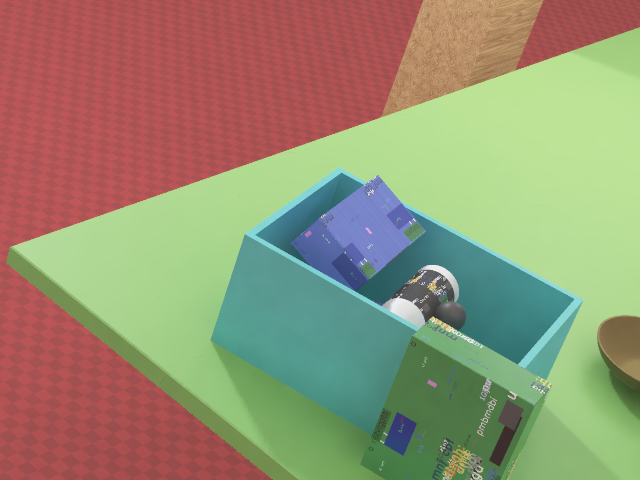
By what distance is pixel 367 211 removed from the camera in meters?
2.16

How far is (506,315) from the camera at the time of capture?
2.23m

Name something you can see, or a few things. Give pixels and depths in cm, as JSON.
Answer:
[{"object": "ball", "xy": [451, 314], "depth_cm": 210.1}]

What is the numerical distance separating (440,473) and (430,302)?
24.4cm

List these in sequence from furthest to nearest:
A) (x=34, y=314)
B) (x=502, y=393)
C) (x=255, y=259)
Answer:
(x=34, y=314)
(x=255, y=259)
(x=502, y=393)

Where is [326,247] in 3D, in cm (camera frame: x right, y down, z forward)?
(0.8, 0.9, 208.9)

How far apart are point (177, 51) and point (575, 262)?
7.295 ft

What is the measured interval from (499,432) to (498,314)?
1.113ft

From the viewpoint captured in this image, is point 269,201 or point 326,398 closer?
point 326,398

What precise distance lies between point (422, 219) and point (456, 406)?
1.227 feet

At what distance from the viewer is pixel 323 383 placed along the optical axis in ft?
6.87

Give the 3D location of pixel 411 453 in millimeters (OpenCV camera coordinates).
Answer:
(110, 256, 1990)

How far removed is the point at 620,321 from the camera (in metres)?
2.42

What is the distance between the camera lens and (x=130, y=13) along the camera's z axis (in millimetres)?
4714

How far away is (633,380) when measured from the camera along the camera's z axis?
7.538 feet

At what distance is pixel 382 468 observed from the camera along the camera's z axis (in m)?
2.02

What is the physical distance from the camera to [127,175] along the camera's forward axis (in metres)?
3.99

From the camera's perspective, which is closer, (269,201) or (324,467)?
(324,467)
